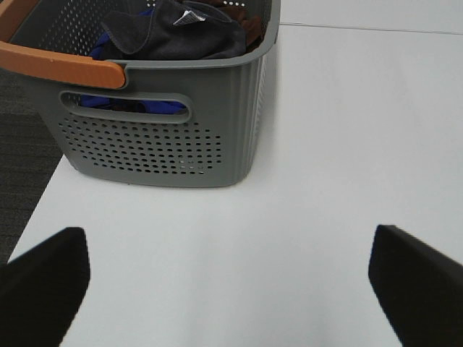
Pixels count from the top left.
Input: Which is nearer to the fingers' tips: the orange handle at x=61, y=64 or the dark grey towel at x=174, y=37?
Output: From the fingertips, the nearer of the orange handle at x=61, y=64 and the dark grey towel at x=174, y=37 is the orange handle.
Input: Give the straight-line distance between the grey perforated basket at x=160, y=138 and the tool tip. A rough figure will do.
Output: Measured from the fingertips, the grey perforated basket at x=160, y=138 is 26 cm away.
